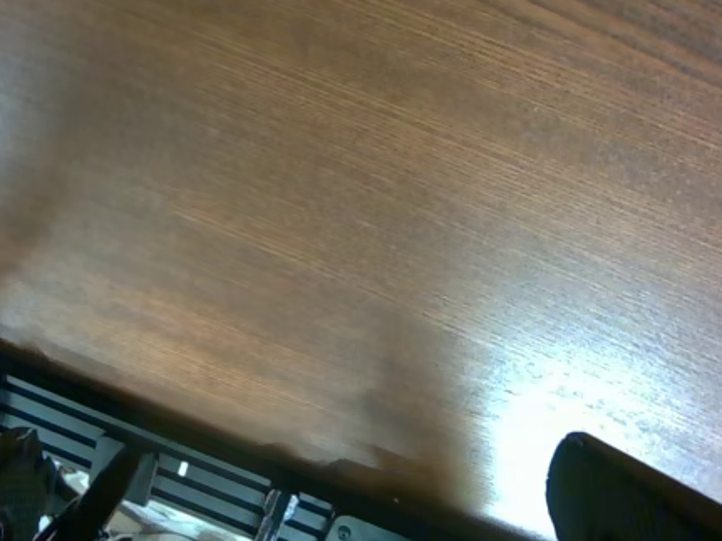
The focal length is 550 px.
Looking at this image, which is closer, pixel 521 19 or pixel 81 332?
pixel 521 19

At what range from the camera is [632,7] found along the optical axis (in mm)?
287

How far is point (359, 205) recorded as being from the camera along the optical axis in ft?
1.072

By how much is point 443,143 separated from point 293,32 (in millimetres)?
104

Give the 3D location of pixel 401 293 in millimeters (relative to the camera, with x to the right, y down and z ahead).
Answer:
(24, 14, 344)

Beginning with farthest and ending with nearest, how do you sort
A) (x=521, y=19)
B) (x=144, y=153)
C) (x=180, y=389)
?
(x=180, y=389) → (x=144, y=153) → (x=521, y=19)

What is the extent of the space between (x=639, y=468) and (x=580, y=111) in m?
0.261

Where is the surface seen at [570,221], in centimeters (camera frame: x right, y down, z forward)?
(11.8, -2.8, 32.4)

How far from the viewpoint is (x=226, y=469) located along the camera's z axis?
1.231ft

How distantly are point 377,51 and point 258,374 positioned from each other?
8.64 inches

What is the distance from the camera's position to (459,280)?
0.340m

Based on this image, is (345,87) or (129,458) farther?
(129,458)

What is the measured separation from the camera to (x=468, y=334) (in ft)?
1.152

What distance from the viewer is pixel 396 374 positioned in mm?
363

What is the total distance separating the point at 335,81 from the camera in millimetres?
304

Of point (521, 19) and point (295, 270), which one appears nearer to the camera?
point (521, 19)

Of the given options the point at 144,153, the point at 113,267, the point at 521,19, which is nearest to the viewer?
the point at 521,19

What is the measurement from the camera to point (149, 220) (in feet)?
1.104

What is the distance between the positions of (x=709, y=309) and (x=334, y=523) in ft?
0.882

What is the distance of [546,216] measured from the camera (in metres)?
0.324

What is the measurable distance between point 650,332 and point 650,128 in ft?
0.395

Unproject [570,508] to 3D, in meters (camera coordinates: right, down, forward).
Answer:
(0.034, 0.039, 0.095)

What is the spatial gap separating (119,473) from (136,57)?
27.4cm
